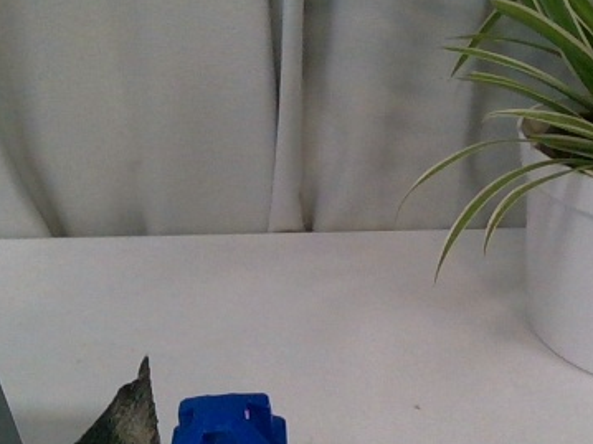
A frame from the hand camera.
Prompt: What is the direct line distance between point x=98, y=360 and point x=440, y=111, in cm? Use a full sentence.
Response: The segment joining point x=98, y=360 and point x=440, y=111 has a length of 30.6 centimeters.

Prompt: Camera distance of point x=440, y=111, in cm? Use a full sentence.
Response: In this image, the depth of point x=440, y=111 is roughly 51.0 centimeters.

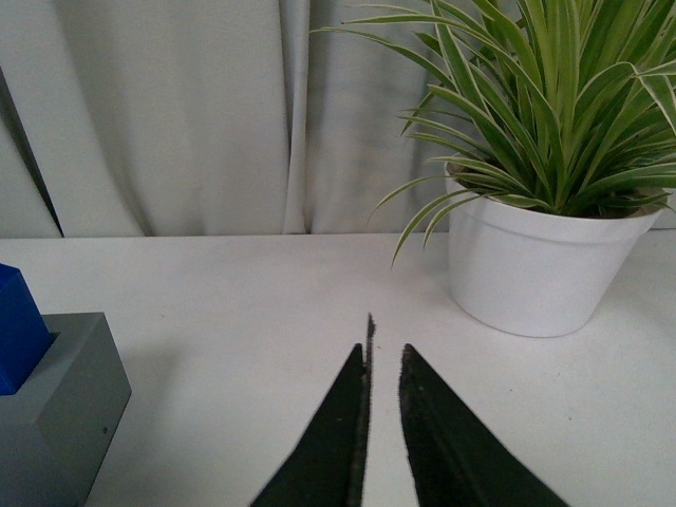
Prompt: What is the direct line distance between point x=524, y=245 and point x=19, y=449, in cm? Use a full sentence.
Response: The segment joining point x=524, y=245 and point x=19, y=449 has a length of 35.5 centimeters.

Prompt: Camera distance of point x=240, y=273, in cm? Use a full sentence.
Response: In this image, the depth of point x=240, y=273 is roughly 48.9 centimeters.

